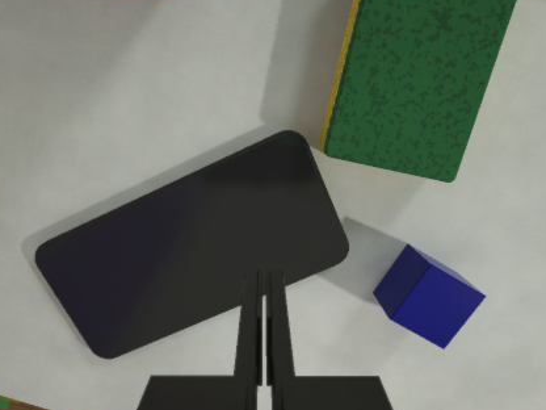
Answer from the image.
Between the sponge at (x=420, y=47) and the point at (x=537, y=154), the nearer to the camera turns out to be the sponge at (x=420, y=47).
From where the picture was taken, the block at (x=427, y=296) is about 20cm away.
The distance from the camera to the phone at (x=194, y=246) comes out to 22cm.
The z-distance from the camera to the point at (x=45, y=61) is 21cm.
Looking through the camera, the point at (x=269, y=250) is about 22cm away.
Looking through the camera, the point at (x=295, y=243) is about 22cm away.
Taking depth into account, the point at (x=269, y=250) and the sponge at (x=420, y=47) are 11cm apart.
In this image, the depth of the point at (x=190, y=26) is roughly 21cm.
